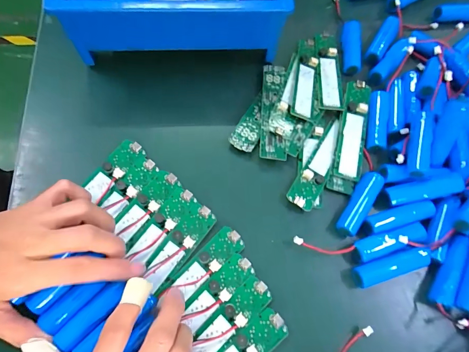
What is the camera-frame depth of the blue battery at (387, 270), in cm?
27.9
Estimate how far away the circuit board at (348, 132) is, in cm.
32.2
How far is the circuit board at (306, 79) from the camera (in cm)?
34.5
